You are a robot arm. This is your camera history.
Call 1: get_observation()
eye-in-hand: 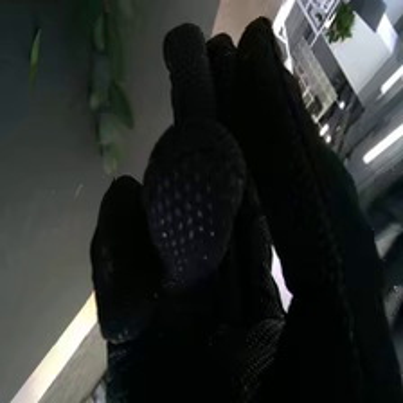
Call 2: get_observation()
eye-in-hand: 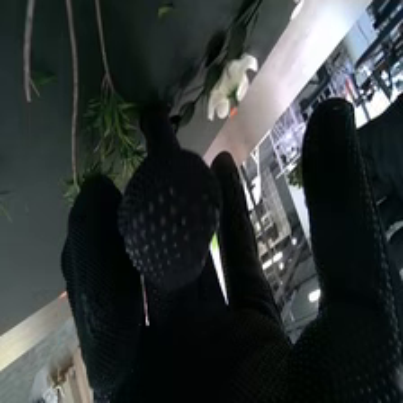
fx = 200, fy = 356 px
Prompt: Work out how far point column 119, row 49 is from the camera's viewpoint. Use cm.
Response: 10 centimeters

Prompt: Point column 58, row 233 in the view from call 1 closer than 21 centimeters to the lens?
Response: yes

